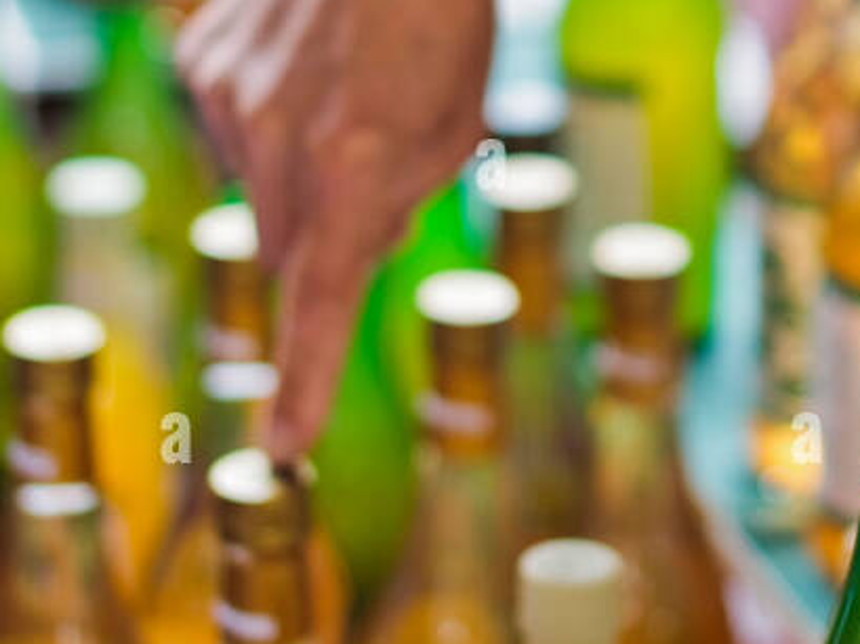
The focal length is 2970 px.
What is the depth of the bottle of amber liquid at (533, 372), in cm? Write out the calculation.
Endpoints: (522, 153), (569, 536)
True span: about 18.4 cm
Span in pixels = sqrt((569 - 522)^2 + (536 - 153)^2) = 386 px
Distance from the camera = focal length * true span / span in pixels = 2970 * 18.4 / 386 = 141.6 cm
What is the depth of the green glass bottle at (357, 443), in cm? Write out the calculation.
Endpoints: (368, 294), (366, 607)
True span: about 17.0 cm
Span in pixels = sqrt((368 - 366)^2 + (607 - 294)^2) = 313 px
Distance from the camera = focal length * true span / span in pixels = 2970 * 17.0 / 313 = 161.3 cm
